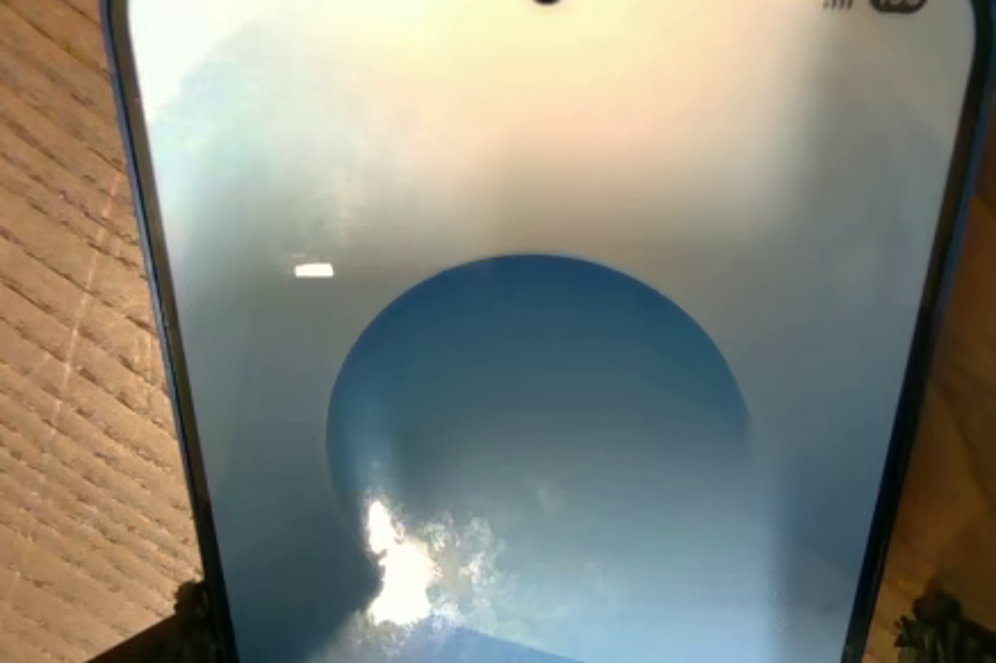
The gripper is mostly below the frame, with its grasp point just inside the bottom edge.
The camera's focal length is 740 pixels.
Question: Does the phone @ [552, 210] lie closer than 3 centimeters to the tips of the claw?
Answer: No

